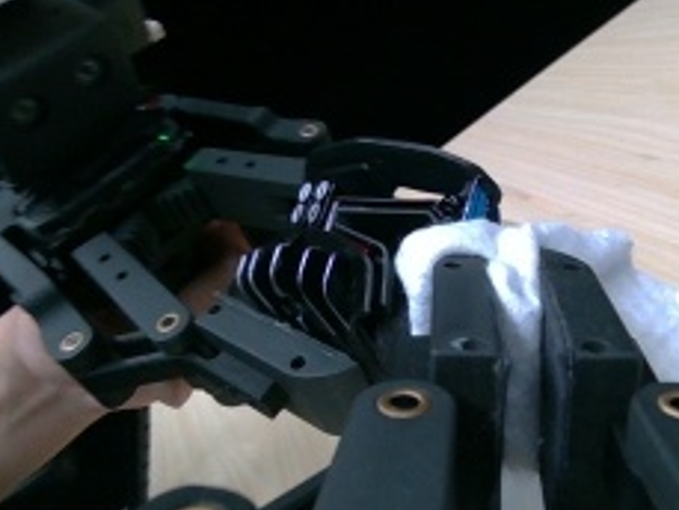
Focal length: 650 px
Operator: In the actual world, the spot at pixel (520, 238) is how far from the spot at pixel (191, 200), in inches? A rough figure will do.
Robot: Looks like 5 in.
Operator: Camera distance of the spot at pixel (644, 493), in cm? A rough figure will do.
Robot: That's 6 cm.
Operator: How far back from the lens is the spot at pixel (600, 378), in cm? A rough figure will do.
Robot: It's roughly 7 cm from the lens.
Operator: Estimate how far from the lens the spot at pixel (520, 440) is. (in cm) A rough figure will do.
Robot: It's 9 cm away.
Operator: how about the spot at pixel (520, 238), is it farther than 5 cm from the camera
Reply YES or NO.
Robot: YES.
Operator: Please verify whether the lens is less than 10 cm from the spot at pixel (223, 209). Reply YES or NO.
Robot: NO.
